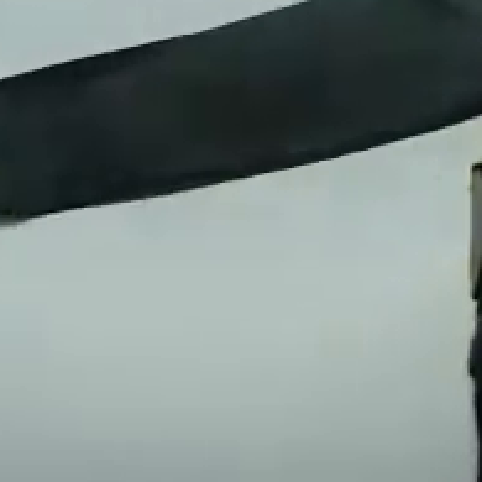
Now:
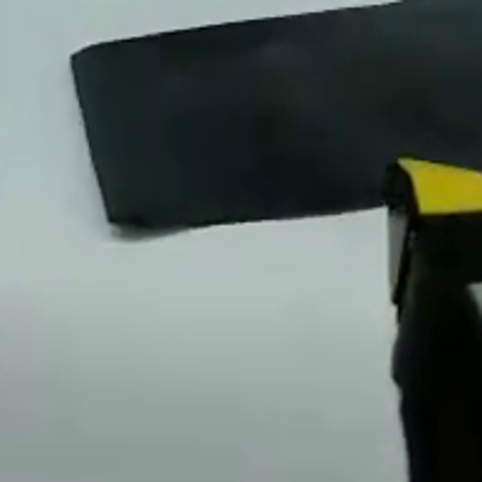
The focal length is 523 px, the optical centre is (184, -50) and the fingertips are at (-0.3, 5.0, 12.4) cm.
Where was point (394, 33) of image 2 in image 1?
[218, 52]
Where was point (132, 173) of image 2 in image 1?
[4, 181]
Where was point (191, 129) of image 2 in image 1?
[47, 144]
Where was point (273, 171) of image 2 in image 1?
[114, 169]
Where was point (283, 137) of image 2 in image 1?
[122, 142]
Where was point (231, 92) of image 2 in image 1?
[80, 113]
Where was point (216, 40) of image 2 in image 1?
[68, 74]
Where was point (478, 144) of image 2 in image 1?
[292, 135]
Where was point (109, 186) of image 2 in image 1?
out of view
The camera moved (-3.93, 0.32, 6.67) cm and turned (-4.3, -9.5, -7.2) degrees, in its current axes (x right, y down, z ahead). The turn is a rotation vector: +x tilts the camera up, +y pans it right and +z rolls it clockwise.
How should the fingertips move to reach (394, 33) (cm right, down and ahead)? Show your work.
Same point in image 1: (218, 52)
Lens distortion: too large to triangulate
Depth: about 23.7 cm
Right of the camera: about 10.2 cm
Down from the camera: about 4.0 cm
Offset = (right, down, depth) - fingertips = (10.2, 4.0, 23.7) - (-0.3, 5.0, 12.4) = (10.5, -1.0, 11.3) cm
Would closing now pinch that exact spot? no
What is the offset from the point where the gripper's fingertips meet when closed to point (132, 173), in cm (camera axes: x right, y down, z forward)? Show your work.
Same point in image 1: (4, 181)
Lens distortion: too large to triangulate
Depth: about 17.1 cm
Right of the camera: about -1.8 cm
Down from the camera: about 7.8 cm
Offset = (right, down, depth) - fingertips = (-1.8, 7.8, 17.1) - (-0.3, 5.0, 12.4) = (-1.5, 2.8, 4.7) cm
Would closing now pinch that exact spot? no
